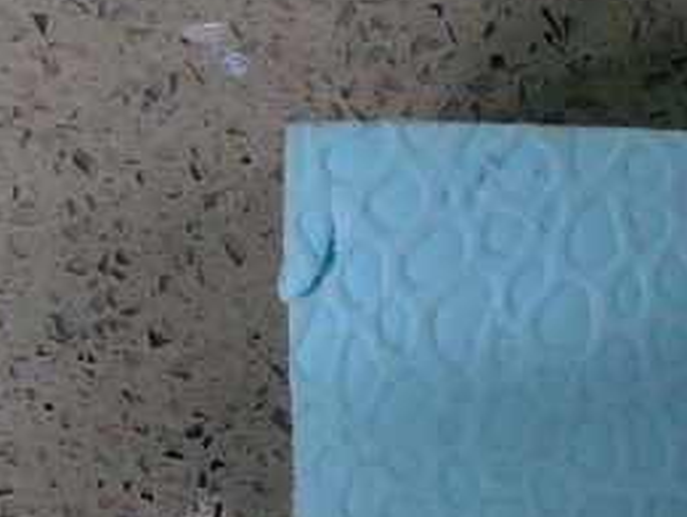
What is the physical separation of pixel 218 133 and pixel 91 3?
20 mm

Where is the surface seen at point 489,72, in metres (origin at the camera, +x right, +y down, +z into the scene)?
(0.017, -0.021, 0.120)

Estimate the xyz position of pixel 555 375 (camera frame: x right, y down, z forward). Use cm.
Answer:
(1.3, 0.7, 6.5)

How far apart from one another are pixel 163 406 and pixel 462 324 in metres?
0.071

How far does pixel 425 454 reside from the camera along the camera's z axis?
0.220 ft

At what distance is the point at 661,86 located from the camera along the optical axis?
117mm

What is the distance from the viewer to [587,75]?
118 millimetres

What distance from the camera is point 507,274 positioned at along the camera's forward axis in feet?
0.215

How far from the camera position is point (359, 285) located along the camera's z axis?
6.7cm

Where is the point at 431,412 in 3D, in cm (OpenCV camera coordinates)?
(0.6, 1.0, 6.7)

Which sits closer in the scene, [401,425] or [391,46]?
[401,425]

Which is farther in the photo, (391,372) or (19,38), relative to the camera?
(19,38)

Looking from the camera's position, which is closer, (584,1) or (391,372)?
(391,372)

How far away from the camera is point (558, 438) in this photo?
0.065m

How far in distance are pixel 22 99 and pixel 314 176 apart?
7.4 cm

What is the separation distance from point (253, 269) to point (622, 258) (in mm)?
68

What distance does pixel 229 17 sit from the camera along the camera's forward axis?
12.6 centimetres

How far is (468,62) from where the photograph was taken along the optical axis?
0.121m

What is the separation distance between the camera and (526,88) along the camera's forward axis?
0.392 ft
